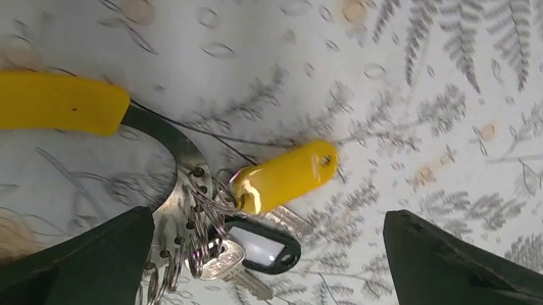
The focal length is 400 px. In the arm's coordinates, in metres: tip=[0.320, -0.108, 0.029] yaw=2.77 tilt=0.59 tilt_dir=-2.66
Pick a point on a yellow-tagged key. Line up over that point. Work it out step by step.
Yellow-tagged key: at (265, 187)
Spot straight below the gripper: (255, 202)
Offset right in the picture ≈ 0.004 m
Offset up in the picture ≈ 0.006 m
Picture right, in the arm's axes = (cos(yaw), sin(yaw)) = (cos(2.77), sin(2.77)) = (-0.932, 0.363)
Picture up, in the arm's axes = (-sin(yaw), cos(yaw)) = (-0.363, -0.932)
Move = offset right × picture right + offset up × picture up = 0.004 × (-0.932, 0.363) + 0.006 × (-0.363, -0.932) = (-0.006, -0.004) m
Target = tip + move = (0.320, -0.108) + (-0.006, -0.004) = (0.314, -0.112) m
Length of the move = √((-0.006)² + (-0.004)²) = 0.007 m
Lined up already (within 0.02 m)? 0.007 < 0.02, so yes
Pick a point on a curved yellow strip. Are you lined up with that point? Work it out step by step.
Curved yellow strip: at (2, 100)
Spot straight below the gripper: (255, 202)
Offset right in the picture ≈ -0.077 m
Offset up in the picture ≈ 0.048 m
Picture right, in the arm's axes = (cos(yaw), sin(yaw)) = (cos(2.77), sin(2.77)) = (-0.932, 0.363)
Picture up, in the arm's axes = (-sin(yaw), cos(yaw)) = (-0.363, -0.932)
Move = offset right × picture right + offset up × picture up = -0.077 × (-0.932, 0.363) + 0.048 × (-0.363, -0.932) = (0.054, -0.073) m
Target = tip + move = (0.320, -0.108) + (0.054, -0.073) = (0.374, -0.181) m
Length of the move = √(0.054² + (-0.073)²) = 0.091 m
Lined up (within 0.02 m)? 0.091 ≥ 0.02, so no
